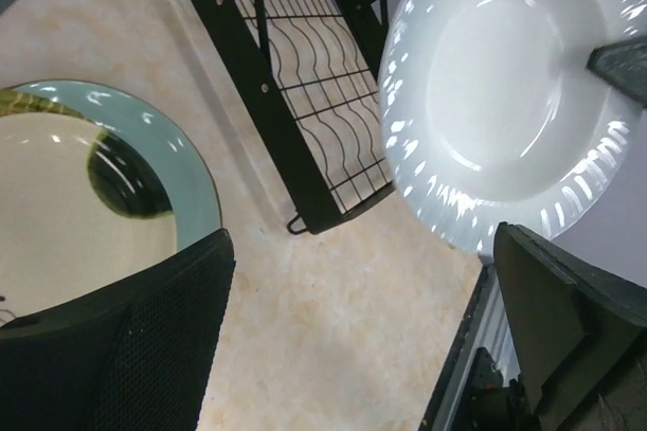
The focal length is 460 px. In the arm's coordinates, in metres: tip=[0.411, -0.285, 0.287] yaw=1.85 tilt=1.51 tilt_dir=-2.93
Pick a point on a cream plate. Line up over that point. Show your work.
Cream plate: at (43, 213)
Going straight down, the gripper lands at: (74, 365)
Error right in the image ≈ -0.058 m
Error up in the image ≈ 0.078 m
Image right, in the arm's axes = (cos(yaw), sin(yaw)) = (cos(1.85), sin(1.85)) = (-0.276, 0.961)
Image up, in the arm's axes = (-sin(yaw), cos(yaw)) = (-0.961, -0.276)
Move = error right × image right + error up × image up = -0.058 × (-0.276, 0.961) + 0.078 × (-0.961, -0.276) = (-0.059, -0.077) m
Goal = tip + move = (0.411, -0.285) + (-0.059, -0.077) = (0.352, -0.362) m
Length of the move = √((-0.059)² + (-0.077)²) = 0.097 m
Already lined up (within 0.02 m)? 0.097 ≥ 0.02, so no
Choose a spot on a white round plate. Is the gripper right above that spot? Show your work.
White round plate: at (507, 128)
Going straight down, the gripper lands at: (74, 365)
Error right in the image ≈ 0.097 m
Error up in the image ≈ 0.100 m
Image right, in the arm's axes = (cos(yaw), sin(yaw)) = (cos(1.85), sin(1.85)) = (-0.276, 0.961)
Image up, in the arm's axes = (-sin(yaw), cos(yaw)) = (-0.961, -0.276)
Move = error right × image right + error up × image up = 0.097 × (-0.276, 0.961) + 0.100 × (-0.961, -0.276) = (-0.123, 0.066) m
Goal = tip + move = (0.411, -0.285) + (-0.123, 0.066) = (0.288, -0.219) m
Length of the move = √((-0.123)² + 0.066²) = 0.140 m
Lined up (within 0.02 m)? 0.140 ≥ 0.02, so no
